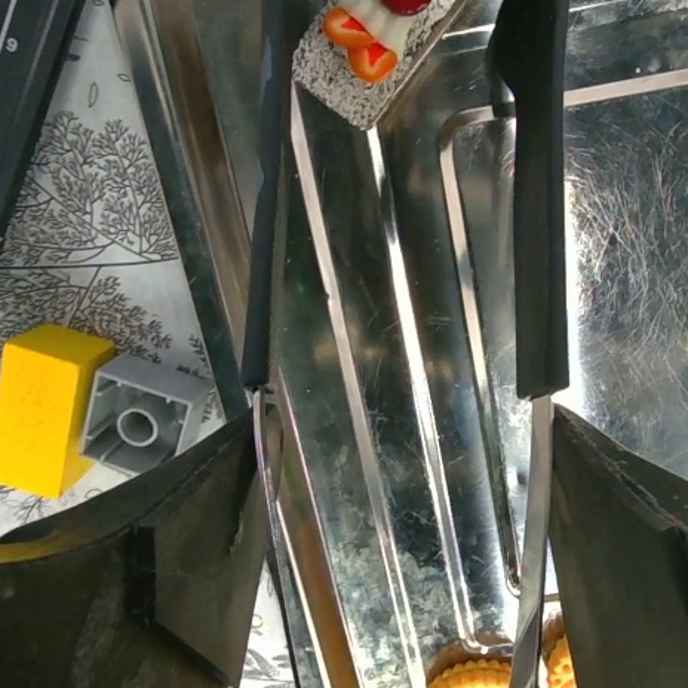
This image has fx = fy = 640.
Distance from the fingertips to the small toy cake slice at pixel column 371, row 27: 9.2 cm.
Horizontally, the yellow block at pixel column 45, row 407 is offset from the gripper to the left.
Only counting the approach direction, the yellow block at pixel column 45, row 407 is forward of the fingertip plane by 2.9 cm.
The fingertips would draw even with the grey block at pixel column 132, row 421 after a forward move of 3.1 cm.
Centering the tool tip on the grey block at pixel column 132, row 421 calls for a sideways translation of 9.0 cm to the left.
